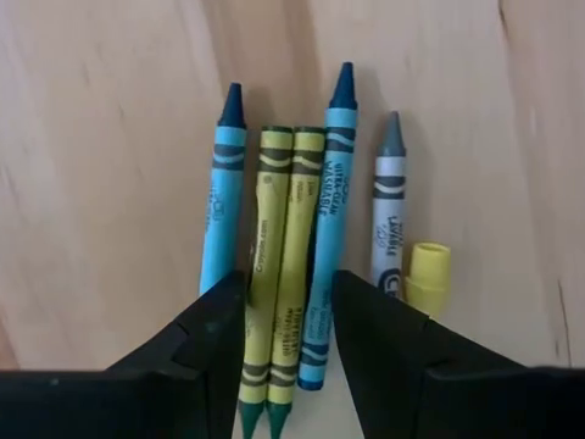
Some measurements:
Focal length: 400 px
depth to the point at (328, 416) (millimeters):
124
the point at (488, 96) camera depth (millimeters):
120
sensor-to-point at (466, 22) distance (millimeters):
116
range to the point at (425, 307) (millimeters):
117
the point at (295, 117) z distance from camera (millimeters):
111
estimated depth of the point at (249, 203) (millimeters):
112
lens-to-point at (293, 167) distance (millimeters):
106
